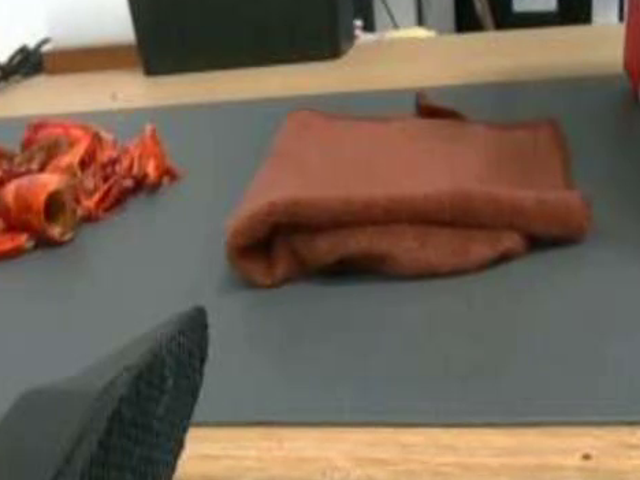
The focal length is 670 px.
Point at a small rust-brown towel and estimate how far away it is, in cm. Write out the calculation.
Pixel: (434, 192)
Endpoints: (244, 198), (569, 176)
Size in pixels = √((569 − 244)² + (198 − 176)²) = 326 px
Physical size ≈ 15.7 cm
Depth = focal length × physical size ÷ size in pixels = 670 × 15.7 ÷ 326 = 32.3 cm
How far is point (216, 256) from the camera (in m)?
0.330
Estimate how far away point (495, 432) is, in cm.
21.0
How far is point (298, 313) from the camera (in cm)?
27.8
